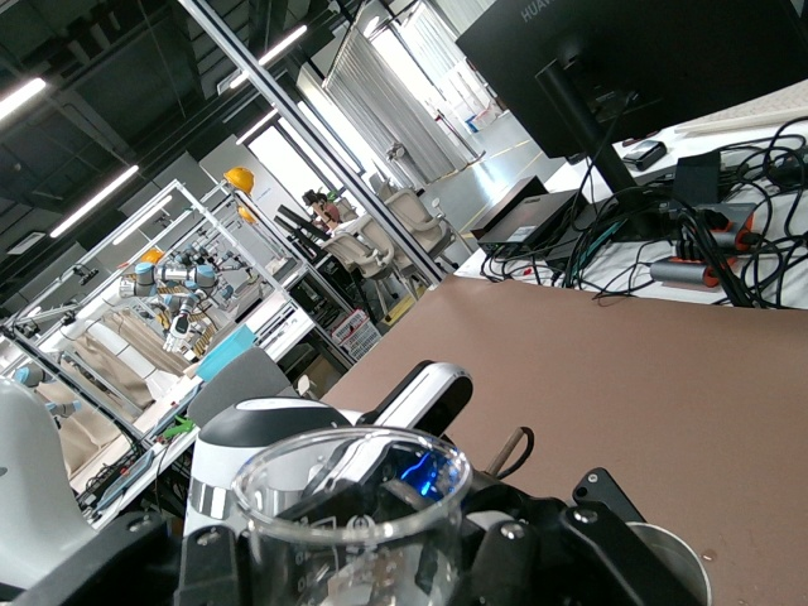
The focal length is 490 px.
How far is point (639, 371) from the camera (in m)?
0.60
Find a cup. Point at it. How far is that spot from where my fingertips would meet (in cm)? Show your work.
Where the fingertips would meet: at (374, 483), depth ≈ 16.4 cm
Cup: at (351, 508), depth ≈ 13.2 cm
Ahead = object depth - fingertip depth = 13.2 - 16.4 = -3.2 cm
Right of the fingertips ≈ -0.4 cm
Down from the fingertips ≈ -0.5 cm
Straight-line distance = √(ahead² + right² + down²) = √((-3.2)² + (-0.4)² + (-0.5)²) = 3.3 cm
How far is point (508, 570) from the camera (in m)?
0.10
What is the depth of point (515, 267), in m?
1.10
